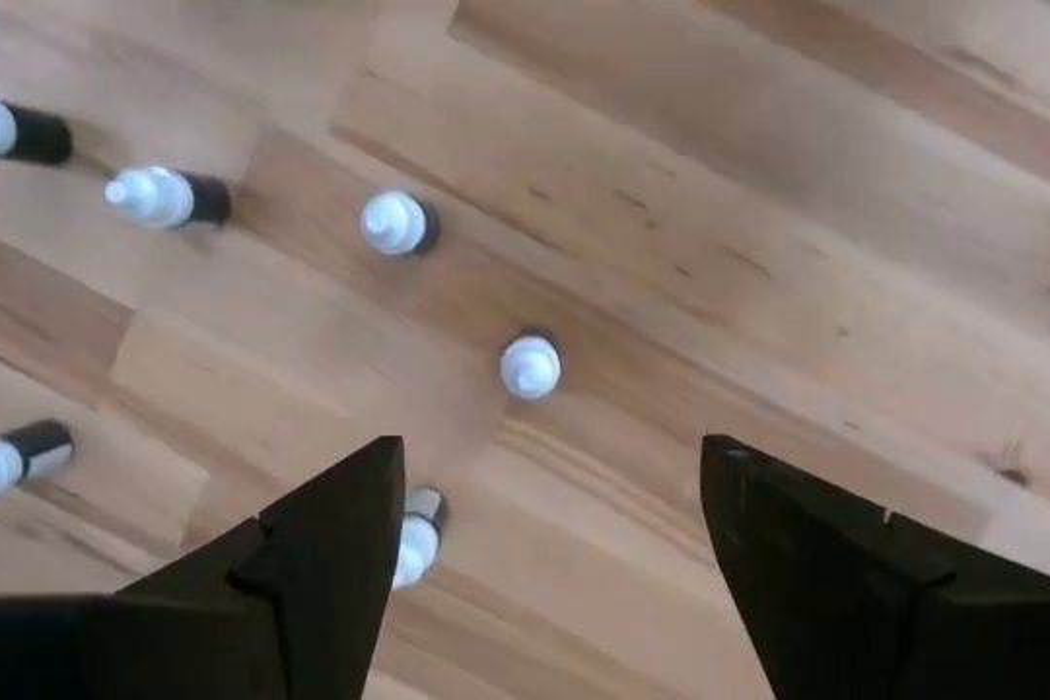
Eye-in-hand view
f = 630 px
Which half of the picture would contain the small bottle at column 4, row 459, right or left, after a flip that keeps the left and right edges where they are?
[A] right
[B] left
B

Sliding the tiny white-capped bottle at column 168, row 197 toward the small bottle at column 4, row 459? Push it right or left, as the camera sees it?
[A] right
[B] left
B

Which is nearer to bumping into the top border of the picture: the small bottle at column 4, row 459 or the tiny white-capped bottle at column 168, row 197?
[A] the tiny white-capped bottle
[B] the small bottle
A

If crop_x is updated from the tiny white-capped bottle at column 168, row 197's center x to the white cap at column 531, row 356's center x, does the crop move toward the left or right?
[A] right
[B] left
A

